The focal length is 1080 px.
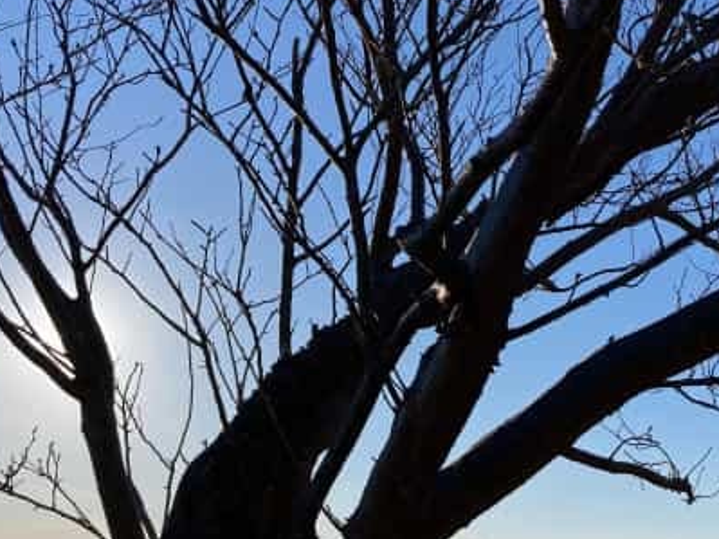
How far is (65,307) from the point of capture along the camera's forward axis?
9.37 ft

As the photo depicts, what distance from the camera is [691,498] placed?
308 cm

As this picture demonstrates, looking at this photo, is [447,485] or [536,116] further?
[447,485]

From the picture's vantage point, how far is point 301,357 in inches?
124

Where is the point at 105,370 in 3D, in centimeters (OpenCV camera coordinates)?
(-66, 26, 286)

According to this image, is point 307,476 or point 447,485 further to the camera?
point 307,476

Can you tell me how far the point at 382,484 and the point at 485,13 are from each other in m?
1.51

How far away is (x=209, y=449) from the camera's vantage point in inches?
120

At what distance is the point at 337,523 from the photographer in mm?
2637

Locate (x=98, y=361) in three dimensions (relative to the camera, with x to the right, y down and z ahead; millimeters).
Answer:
(-673, 238, 2843)

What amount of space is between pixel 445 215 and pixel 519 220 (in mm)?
268

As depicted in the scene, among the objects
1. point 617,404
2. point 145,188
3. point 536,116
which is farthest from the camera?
point 145,188

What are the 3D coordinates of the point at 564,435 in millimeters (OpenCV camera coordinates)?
(424, 342, 2202)

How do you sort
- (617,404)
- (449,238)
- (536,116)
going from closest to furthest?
(536,116) → (617,404) → (449,238)

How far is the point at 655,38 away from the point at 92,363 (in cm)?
161

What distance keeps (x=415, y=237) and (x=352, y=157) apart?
0.64 m

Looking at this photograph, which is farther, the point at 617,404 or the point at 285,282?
the point at 285,282

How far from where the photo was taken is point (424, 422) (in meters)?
2.23

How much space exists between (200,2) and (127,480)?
1.20 meters

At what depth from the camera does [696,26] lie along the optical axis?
80.5 inches

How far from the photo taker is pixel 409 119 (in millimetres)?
2574

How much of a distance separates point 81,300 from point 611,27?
5.08 ft

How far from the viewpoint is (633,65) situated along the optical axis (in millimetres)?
2458
